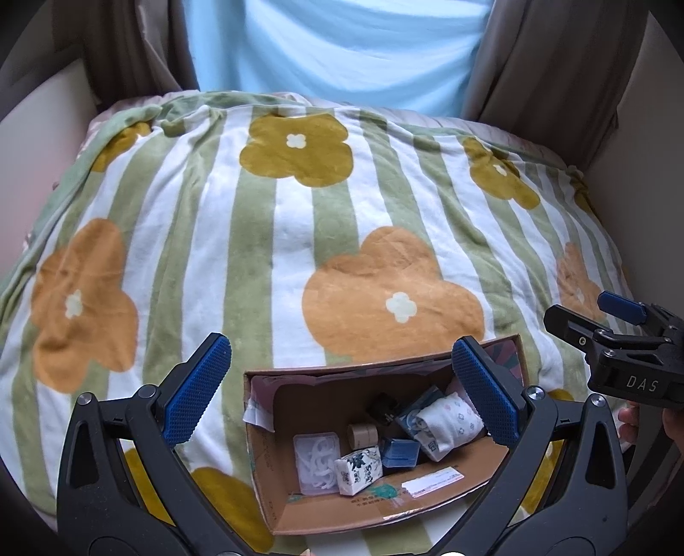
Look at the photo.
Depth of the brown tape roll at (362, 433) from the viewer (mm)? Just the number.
289
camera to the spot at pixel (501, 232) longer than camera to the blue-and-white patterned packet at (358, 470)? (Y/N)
Y
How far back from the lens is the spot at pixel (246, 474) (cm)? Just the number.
24.9
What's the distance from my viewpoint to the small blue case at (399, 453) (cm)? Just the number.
27.9
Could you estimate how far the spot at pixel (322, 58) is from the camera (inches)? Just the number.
32.0
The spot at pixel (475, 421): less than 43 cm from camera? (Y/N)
Y
